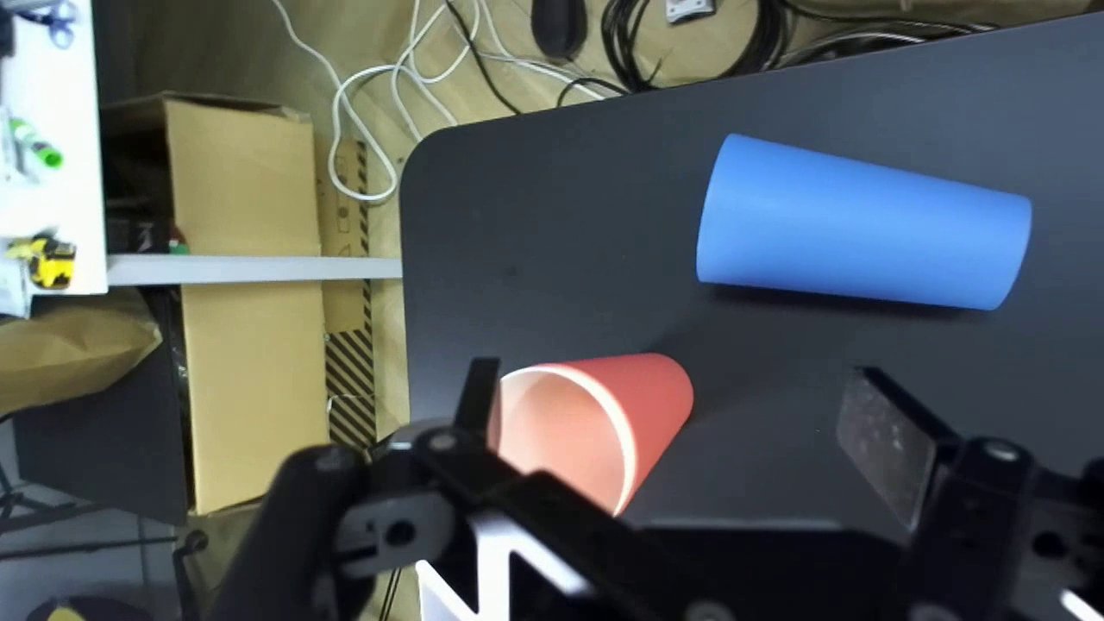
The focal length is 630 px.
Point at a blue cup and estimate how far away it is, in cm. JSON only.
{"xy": [863, 225], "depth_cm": 32.6}
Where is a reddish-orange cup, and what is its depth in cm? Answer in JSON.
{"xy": [651, 397], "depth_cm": 35.0}
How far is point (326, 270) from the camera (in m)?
1.270
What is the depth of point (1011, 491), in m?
0.099
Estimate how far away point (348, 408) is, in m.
1.505
